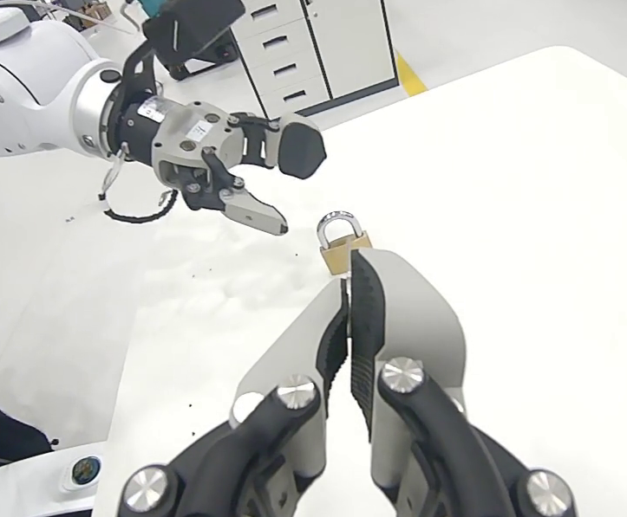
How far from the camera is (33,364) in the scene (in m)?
1.572

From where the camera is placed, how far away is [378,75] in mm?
1984

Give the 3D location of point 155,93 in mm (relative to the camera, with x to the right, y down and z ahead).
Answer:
(-126, -137, 349)

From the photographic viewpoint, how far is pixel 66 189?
8.629ft

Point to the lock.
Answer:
(342, 243)

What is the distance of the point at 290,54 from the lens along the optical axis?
1866 mm

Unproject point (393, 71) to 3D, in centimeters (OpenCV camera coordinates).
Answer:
(41.3, -91.1, 199.7)

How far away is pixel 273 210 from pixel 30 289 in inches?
80.86

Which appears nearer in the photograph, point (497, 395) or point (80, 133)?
point (497, 395)

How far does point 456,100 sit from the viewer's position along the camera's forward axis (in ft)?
1.694

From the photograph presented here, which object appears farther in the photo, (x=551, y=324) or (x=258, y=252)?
(x=258, y=252)

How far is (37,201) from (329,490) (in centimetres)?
300.6

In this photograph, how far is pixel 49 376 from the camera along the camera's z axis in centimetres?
149.6

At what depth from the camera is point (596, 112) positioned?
15.99 inches

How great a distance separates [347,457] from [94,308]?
167.7cm

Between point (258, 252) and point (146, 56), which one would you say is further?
point (258, 252)

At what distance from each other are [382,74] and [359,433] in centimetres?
201.1

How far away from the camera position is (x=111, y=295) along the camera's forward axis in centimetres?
171.3
